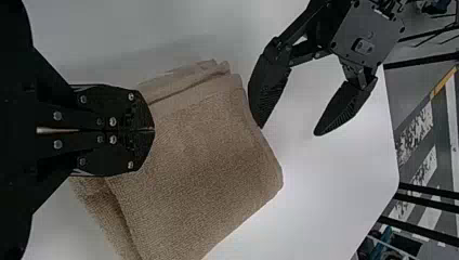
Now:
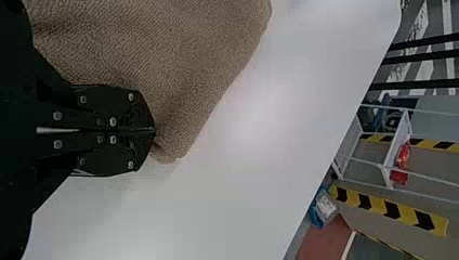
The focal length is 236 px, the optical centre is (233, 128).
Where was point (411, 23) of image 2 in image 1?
[420, 162]
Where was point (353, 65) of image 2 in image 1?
[344, 225]
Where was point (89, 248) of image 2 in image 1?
out of view
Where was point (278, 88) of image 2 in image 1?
[264, 244]
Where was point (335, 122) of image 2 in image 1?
out of view
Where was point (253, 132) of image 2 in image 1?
out of view
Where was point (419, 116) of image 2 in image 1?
out of view
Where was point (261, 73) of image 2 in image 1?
[250, 229]
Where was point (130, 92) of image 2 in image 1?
on the gripper
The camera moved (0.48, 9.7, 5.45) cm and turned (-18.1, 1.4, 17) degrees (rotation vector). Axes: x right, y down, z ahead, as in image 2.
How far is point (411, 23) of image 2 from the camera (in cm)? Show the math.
Match in image 1: (420, 162)
Lens distortion: small
With the camera's turn undone = (420, 162) rotated by (18.1, -1.4, -17) degrees = (409, 31)
Shift in y = 31 - 23 = 8 px, too small to triangulate
Depth by eye ≈ 316.1 cm
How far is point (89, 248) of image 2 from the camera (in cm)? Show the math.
Match in image 1: out of view, so can't triangulate
Depth by eye ≈ 20.1 cm
